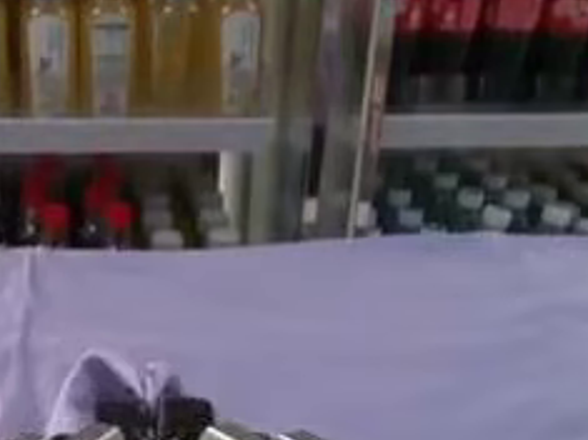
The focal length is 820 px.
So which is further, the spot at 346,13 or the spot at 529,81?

The spot at 529,81.

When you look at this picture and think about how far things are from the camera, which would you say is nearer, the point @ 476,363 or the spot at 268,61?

The point @ 476,363.

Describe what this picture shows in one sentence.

A blurry view shows a large piece of lavender fabric in front of shelves of bottles, with parts of a dark gripper at the bottom edge.

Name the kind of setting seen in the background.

Shelves stocked with bottles

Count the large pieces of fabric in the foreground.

There is one large piece of fabric.

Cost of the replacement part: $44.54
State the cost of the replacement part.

The replacement part costs $44.54.

